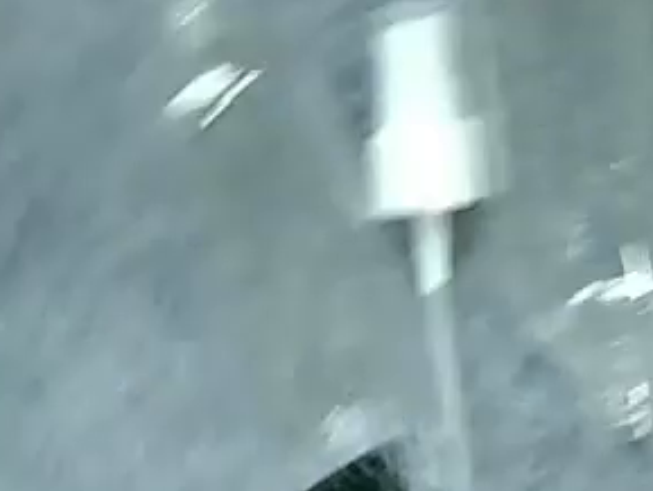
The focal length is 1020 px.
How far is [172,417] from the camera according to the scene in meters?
0.254

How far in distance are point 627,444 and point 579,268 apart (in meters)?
0.043

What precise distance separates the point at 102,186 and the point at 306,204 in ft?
0.158

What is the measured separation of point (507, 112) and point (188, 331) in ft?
0.300

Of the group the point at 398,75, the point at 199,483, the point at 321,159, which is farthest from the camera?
the point at 199,483

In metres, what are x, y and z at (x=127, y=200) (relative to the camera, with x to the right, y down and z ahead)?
(-0.045, -0.010, 0.246)

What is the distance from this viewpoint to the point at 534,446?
23.1 centimetres

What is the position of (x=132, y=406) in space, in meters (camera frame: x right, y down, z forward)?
(-0.047, 0.039, 0.256)

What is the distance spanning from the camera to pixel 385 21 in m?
0.222

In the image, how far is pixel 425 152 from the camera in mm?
207

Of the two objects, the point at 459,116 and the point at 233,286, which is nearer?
the point at 459,116

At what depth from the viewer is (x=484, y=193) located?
0.732 ft

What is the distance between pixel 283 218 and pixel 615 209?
7.5cm

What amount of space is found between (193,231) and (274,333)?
0.030m

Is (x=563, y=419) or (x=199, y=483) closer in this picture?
(x=563, y=419)

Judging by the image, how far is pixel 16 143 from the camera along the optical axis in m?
0.250

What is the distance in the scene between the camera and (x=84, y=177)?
0.247 meters

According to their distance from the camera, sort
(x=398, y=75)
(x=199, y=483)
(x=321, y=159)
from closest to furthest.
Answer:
(x=398, y=75) < (x=321, y=159) < (x=199, y=483)

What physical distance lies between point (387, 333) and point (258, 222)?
39 millimetres

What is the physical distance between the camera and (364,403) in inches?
9.45

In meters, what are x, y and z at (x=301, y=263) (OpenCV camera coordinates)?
(-0.006, 0.004, 0.237)

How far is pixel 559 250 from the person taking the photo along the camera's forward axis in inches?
8.71

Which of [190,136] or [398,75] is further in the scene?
[190,136]
